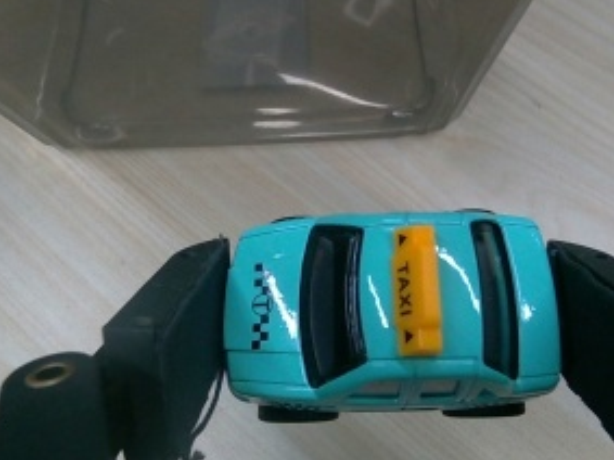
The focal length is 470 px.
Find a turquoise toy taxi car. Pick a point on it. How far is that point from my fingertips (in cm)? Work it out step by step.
Where the fingertips would meet: at (383, 265), depth: about 11.2 cm
Turquoise toy taxi car: at (391, 309), depth: about 7.6 cm
Forward = object depth - fingertip depth = 7.6 - 11.2 = -3.6 cm
Right of the fingertips: about -0.2 cm
Down from the fingertips: about 0.5 cm
Distance = sqrt(forward^2 + right^2 + down^2) = sqrt((-3.6)^2 + (-0.2)^2 + 0.5^2) = 3.6 cm
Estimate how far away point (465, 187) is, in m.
0.207
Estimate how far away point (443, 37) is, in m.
0.233
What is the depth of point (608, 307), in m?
0.073
